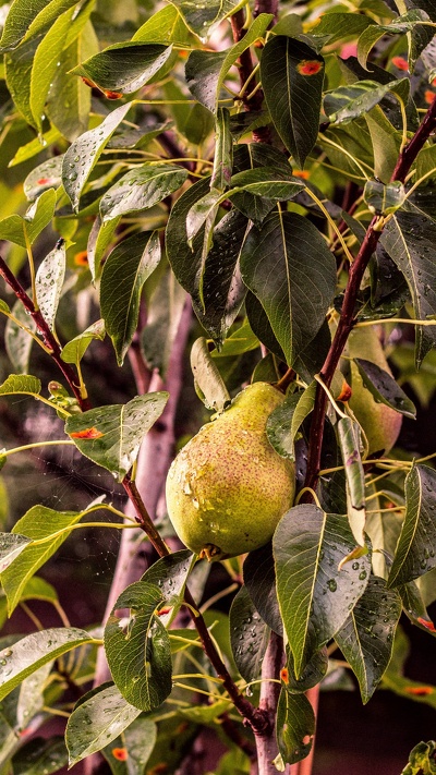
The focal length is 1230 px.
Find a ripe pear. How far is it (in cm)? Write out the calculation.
Pixel: (230, 481)
Endpoints: (208, 557), (263, 383)
Apparent span = √((263 − 208)² + (557 − 383)²) = 182 px
Actual span ≈ 9.7 cm
Depth = focal length × actual span ÷ apparent span = 1230 × 9.7 ÷ 182 = 65.6 cm
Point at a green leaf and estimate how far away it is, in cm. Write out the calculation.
Pixel: (316, 578)
Endpoints: (299, 676), (318, 508)
Apparent span = √((318 − 299)² + (676 − 508)²) = 169 px
Actual span ≈ 8.1 cm
Depth = focal length × actual span ÷ apparent span = 1230 × 8.1 ÷ 169 = 59.0 cm
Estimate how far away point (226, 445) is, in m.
0.662
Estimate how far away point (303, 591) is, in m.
0.583
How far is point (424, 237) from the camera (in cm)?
65.7
